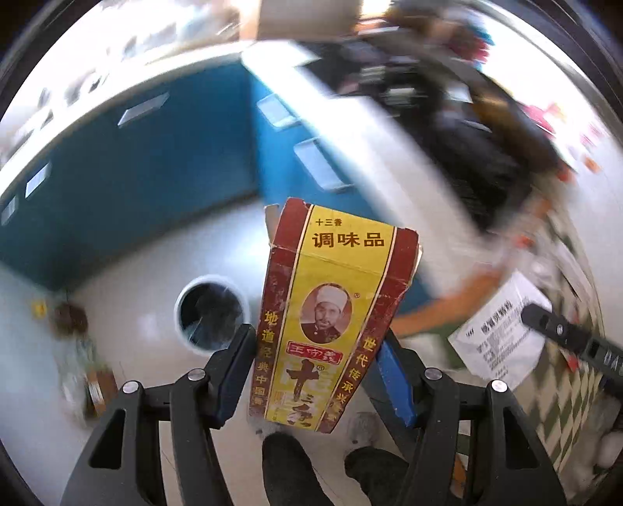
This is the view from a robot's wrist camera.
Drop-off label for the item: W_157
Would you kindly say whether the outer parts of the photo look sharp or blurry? The outer parts of the photo look blurry.
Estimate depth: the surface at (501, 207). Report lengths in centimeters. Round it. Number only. 35
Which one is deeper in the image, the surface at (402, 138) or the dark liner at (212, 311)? dark liner at (212, 311)
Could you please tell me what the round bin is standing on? The light-coloured floor.
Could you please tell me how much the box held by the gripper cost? I'm sorry, but the photo doesn't show what the box cost.
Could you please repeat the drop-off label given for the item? The drop-off label given is W_157.
